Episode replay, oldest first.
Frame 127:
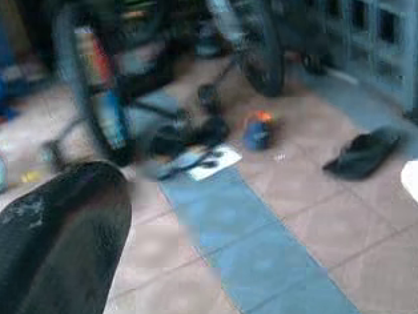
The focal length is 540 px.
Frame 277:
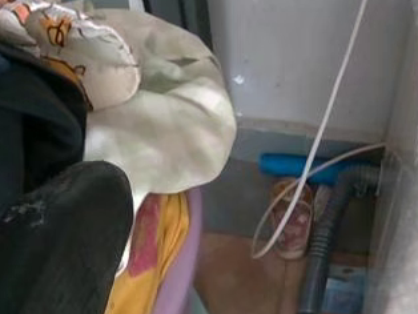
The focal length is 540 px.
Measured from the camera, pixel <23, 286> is six centimetres away.
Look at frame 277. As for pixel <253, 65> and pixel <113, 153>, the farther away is pixel <253, 65>.
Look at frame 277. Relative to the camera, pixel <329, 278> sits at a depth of eighty-seven centimetres.
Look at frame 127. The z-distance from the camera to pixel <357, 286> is one hundred four centimetres.
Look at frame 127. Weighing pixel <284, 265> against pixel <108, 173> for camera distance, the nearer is pixel <108, 173>.
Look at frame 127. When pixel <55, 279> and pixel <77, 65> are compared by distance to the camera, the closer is pixel <55, 279>.
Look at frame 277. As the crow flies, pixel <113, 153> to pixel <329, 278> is sixty-nine centimetres.
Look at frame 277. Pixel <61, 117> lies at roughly twenty-five centimetres from the camera.
